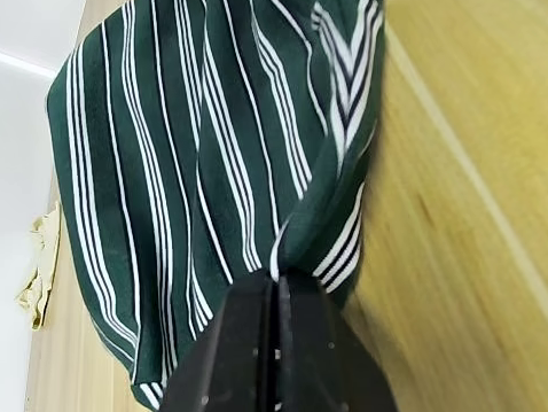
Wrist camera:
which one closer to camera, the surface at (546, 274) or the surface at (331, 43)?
Pretty sure it's the surface at (546, 274).
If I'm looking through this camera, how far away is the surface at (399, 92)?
The camera is 4.5 inches from the surface at (399, 92).
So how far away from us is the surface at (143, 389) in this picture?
I'd say 5.8 inches.
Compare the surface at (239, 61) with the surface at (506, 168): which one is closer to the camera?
The nearer one is the surface at (506, 168).
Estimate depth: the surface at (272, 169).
I'd estimate 5.2 inches.
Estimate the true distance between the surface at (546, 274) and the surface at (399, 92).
2.6 inches or so.
